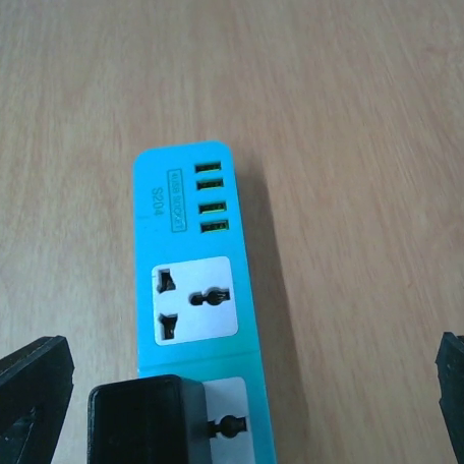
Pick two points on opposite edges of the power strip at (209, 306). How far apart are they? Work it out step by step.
Real span ≈ 4.8 cm
Edge pixels: (137, 317), (252, 300)
Span in pixels = √((252 − 137)² + (317 − 300)²) = 116 px
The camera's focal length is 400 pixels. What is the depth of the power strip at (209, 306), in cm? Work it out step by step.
Distance from the camera = focal length × real span / span in pixels = 400 × 4.8 / 116 = 16.6 cm
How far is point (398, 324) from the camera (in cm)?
19.0
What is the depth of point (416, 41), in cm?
26.8
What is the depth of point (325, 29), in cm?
27.4
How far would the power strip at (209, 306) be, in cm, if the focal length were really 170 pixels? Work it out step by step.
Distance from the camera = focal length × real span / span in pixels = 170 × 4.8 / 116 = 7.0 cm
